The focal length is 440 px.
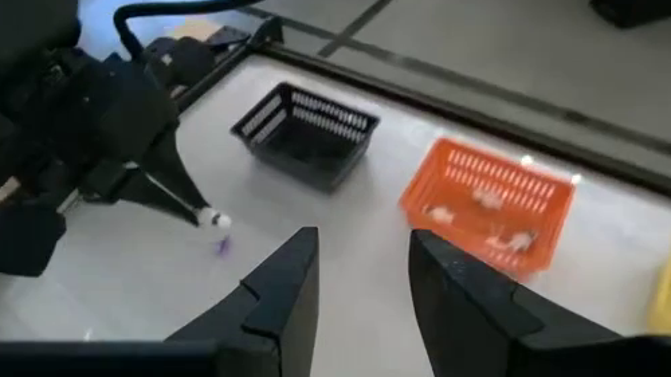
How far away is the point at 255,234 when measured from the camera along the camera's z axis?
1.685 feet

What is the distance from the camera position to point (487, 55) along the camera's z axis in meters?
2.07

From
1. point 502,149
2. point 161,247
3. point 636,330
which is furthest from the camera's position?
point 502,149

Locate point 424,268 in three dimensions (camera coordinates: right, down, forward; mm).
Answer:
(19, 17, 94)

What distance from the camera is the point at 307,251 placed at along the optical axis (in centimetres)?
9.0

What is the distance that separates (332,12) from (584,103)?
1.37 metres

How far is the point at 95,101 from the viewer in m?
0.23

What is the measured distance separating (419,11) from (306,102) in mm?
2028

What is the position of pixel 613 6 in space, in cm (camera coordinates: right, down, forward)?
(134.8, -88.3, 208.7)

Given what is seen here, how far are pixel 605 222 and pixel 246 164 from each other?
43.7cm

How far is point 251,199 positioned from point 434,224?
0.23 meters

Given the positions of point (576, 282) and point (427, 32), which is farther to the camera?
point (427, 32)

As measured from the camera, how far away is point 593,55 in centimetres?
199.9

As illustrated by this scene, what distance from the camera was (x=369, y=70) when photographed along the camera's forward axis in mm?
2072

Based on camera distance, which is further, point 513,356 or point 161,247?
point 161,247

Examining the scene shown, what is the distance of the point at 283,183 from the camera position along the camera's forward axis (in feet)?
1.83

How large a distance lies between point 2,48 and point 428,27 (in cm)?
230.1

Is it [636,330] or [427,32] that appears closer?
[636,330]

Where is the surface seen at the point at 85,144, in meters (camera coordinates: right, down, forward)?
(-0.145, -0.026, 0.252)

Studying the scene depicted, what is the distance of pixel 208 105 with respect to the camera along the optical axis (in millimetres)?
669

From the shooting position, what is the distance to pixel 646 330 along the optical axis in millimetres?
408

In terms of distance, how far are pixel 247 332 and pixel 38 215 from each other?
246 mm

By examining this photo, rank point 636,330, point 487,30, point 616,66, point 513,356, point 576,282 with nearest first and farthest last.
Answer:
1. point 513,356
2. point 636,330
3. point 576,282
4. point 616,66
5. point 487,30
